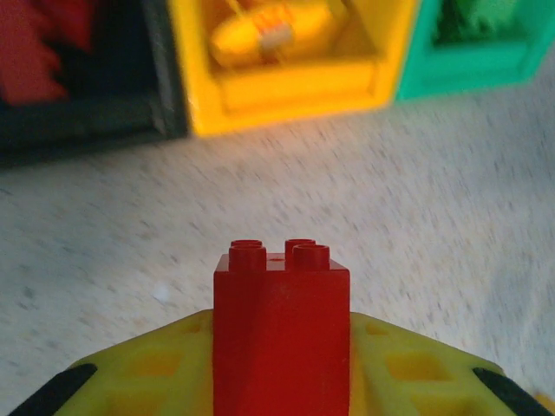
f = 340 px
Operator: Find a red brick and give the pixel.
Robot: x=282, y=334
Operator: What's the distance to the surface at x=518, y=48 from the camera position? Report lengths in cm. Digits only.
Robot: 22.1
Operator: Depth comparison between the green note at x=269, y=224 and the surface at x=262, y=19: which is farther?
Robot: not found
